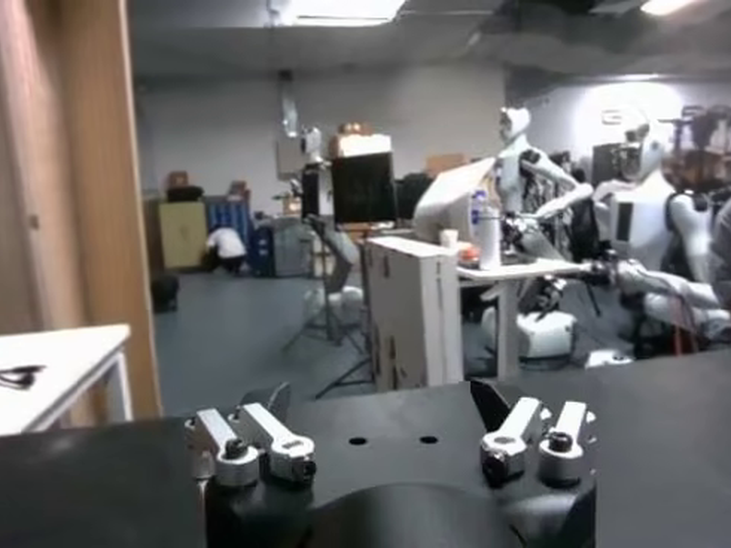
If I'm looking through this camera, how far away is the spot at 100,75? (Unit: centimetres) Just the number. 197.3
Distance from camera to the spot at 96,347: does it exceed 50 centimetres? Yes.
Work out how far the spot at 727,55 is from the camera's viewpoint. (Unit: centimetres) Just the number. 718.7
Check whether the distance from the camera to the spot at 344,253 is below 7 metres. Yes.
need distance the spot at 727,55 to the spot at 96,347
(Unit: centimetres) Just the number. 919.6
